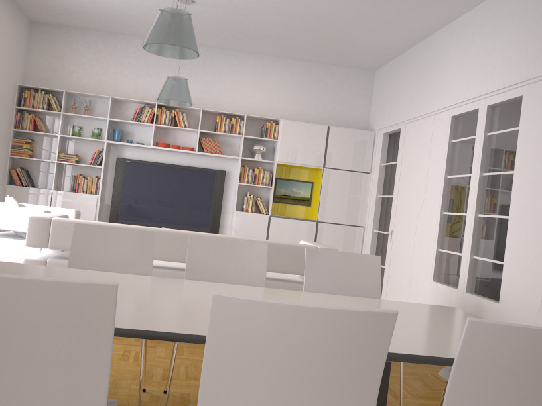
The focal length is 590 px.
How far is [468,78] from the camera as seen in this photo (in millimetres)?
6299

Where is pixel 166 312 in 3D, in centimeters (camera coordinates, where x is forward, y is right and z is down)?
(214, -38, 40)

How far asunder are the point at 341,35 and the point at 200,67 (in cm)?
240

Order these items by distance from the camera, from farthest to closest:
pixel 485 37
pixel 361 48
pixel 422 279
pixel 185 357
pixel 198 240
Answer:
pixel 361 48 > pixel 422 279 > pixel 485 37 > pixel 185 357 > pixel 198 240

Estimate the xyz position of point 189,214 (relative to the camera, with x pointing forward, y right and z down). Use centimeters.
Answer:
(891, -124, 17)

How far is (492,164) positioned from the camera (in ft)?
18.7

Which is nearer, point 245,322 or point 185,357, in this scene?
point 245,322

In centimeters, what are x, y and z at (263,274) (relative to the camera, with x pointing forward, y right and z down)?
(345, -5, 42)

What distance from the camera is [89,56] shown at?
8.82m

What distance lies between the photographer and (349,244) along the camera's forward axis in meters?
9.08

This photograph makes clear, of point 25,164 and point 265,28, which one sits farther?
point 25,164

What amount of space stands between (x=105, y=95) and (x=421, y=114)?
4671 millimetres

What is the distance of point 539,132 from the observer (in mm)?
4954

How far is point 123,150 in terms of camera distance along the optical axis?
29.0ft

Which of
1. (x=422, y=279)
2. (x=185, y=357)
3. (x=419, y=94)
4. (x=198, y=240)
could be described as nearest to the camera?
(x=198, y=240)

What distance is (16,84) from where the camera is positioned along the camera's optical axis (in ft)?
27.2

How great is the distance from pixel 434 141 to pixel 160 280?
4.88 m

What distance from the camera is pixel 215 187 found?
8964 mm

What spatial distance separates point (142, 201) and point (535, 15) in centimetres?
577

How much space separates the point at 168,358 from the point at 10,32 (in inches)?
224

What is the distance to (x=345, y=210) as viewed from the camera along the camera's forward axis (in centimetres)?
906

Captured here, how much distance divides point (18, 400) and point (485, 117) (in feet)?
17.6

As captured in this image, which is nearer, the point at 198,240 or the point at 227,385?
the point at 227,385
